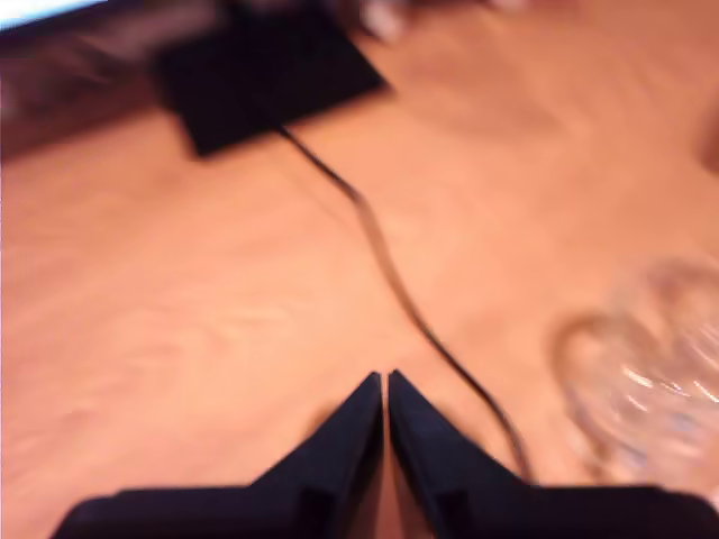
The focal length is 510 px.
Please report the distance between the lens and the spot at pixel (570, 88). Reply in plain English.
I'd estimate 43.3 cm.
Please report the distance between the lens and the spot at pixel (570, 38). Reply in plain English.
I'd estimate 47.0 cm.
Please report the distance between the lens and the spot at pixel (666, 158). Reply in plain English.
I'd estimate 38.3 cm.
